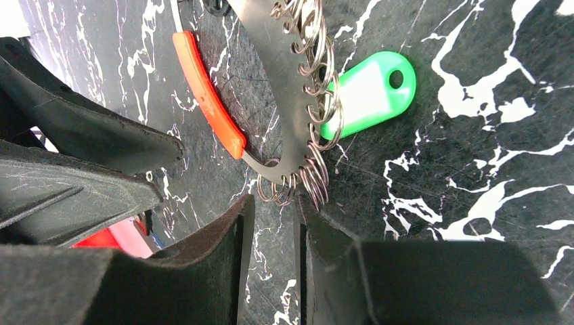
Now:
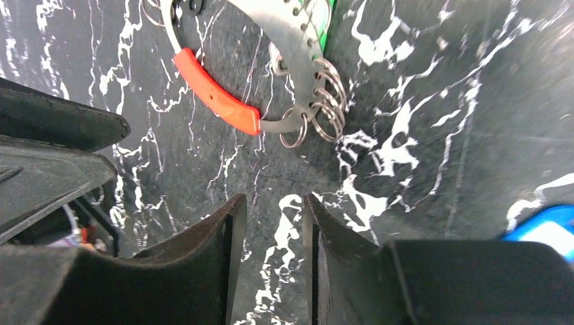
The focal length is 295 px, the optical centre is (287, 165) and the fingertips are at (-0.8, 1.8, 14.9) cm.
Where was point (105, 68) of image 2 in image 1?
[131, 49]
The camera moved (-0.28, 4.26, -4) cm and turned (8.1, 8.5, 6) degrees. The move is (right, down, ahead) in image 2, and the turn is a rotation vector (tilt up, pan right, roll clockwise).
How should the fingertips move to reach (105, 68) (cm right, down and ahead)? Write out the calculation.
Match in image 1: (131, 49)
Lens distortion: small
Without the rotation = (131, 49) rotated by (-8.1, -8.5, -6) degrees = (68, 106)
Disparity in y = 106 − 68 = 38 px
Pixels from centre = 106 − 165 = -59 px
Depth = (focal length × move down − pixels from centre × move ahead) / disparity = (295 × 4.26 − (-59) × (-4)) / 38 = (1256.7 − 236) / 38 = 1020.7 / 38 = 26.9 cm
Right of the camera ≈ -16.9 cm
Down from the camera ≈ -9.0 cm
Offset = (right, down, depth) − fingertips = (-16.9, -9.0, 26.9) − (-0.8, 1.8, 14.9) = (-16.1, -10.8, 12.0) cm
Is that point where the fingertips would close? no
